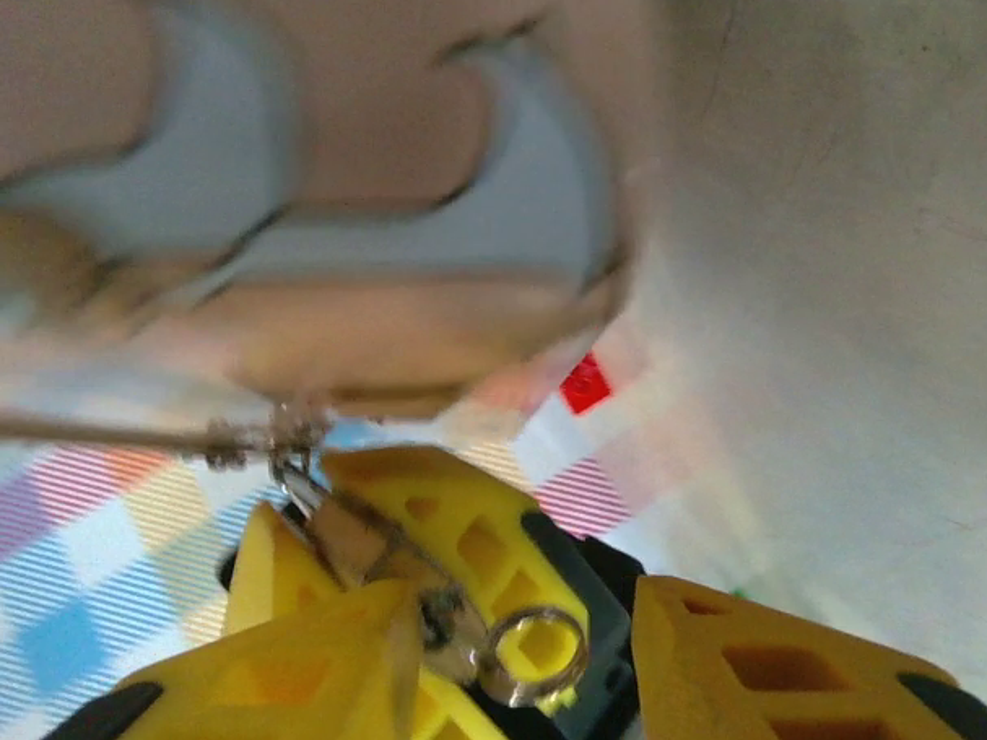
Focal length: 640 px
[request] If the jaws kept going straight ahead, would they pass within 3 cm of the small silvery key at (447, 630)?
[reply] yep
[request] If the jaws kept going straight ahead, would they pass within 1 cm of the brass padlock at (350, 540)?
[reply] nope
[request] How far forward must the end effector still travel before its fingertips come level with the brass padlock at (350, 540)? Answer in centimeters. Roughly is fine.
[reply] Close to 1 cm.
